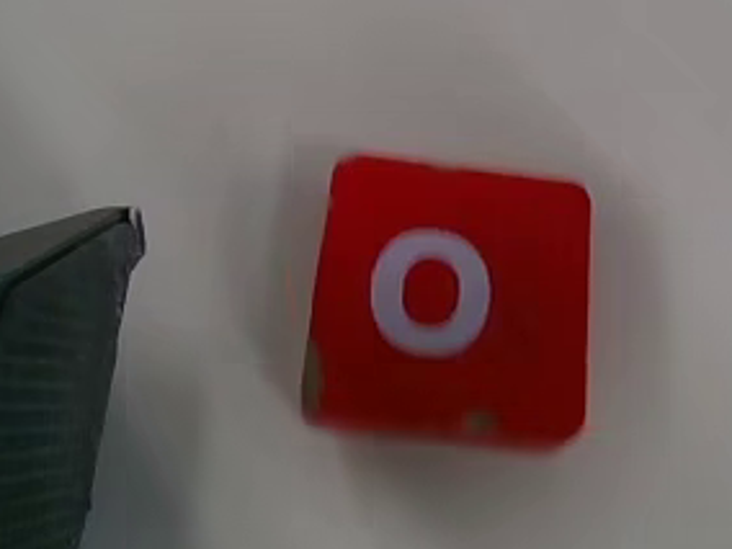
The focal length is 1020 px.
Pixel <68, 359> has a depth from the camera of 86 mm.
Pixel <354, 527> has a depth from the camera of 120 mm.
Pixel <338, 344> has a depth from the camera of 110 mm.
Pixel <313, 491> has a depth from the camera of 121 mm.
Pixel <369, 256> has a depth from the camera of 113 mm.
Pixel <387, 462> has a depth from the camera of 123 mm.
